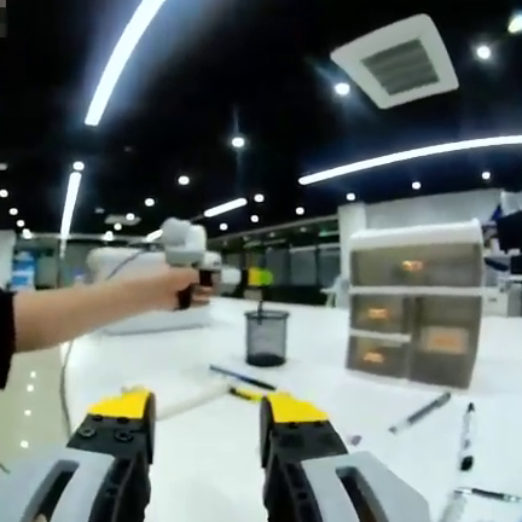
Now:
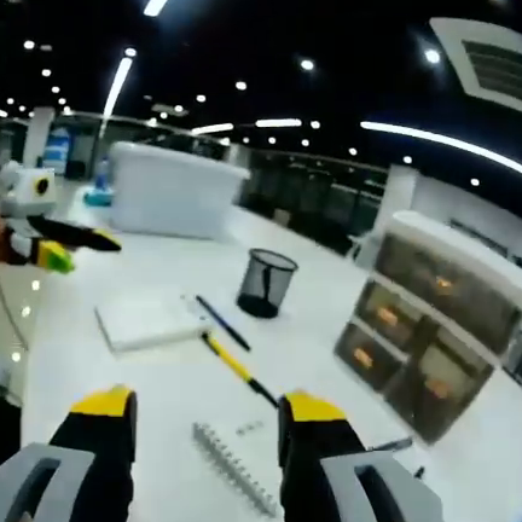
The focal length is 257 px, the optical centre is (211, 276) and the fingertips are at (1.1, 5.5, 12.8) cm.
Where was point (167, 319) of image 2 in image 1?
[193, 386]
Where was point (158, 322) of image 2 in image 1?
[187, 387]
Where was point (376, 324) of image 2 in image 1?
[372, 326]
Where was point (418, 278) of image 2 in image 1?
[390, 272]
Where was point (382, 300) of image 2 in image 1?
[368, 304]
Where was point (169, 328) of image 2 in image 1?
[199, 389]
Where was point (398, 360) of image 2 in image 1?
[403, 342]
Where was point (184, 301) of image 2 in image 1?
[201, 371]
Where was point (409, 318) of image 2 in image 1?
[395, 304]
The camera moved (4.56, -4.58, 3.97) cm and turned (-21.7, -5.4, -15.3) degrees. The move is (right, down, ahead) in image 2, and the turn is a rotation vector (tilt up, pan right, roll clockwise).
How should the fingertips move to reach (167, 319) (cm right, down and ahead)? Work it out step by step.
Match in image 1: (193, 386)
Lens distortion: too large to triangulate
Depth ≈ 32.9 cm
Right of the camera ≈ -5.7 cm
Down from the camera ≈ 5.7 cm
Offset = (right, down, depth) - fingertips = (-5.7, 5.7, 32.9) - (1.1, 5.5, 12.8) = (-6.8, 0.2, 20.1) cm
Between the fingers? no
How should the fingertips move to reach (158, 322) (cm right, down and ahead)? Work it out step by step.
Match in image 1: (187, 387)
Lens distortion: too large to triangulate
Depth ≈ 31.7 cm
Right of the camera = (x - centre x) · depth / focal length = (158 - 211) · 31.7 / 257 = -6.5 cm
Down from the camera = (y - centre y) · depth / focal length = (322 - 276) · 31.7 / 257 = 5.7 cm
Offset = (right, down, depth) - fingertips = (-6.5, 5.7, 31.7) - (1.1, 5.5, 12.8) = (-7.6, 0.2, 18.9) cm
Between the fingers? no
